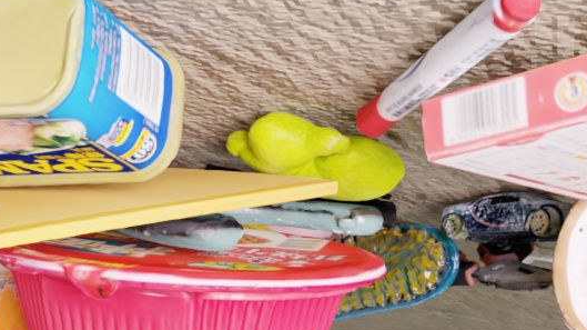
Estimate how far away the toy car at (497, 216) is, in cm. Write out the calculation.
Edge pixels: (440, 218), (567, 213)
Physical span ≈ 7.8 cm
Apparent span = √((567 - 440)² + (218 - 213)²) = 127 px
Focal length ≈ 1020 px
Depth = focal length · physical span / apparent span = 1020 · 7.8 / 127 = 62.6 cm
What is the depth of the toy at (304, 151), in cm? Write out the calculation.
Edge pixels: (232, 132), (399, 183)
Physical span ≈ 8.9 cm
Apparent span = √((399 - 232)² + (183 - 132)²) = 175 px
Depth = focal length · physical span / apparent span = 1020 · 8.9 / 175 = 51.9 cm
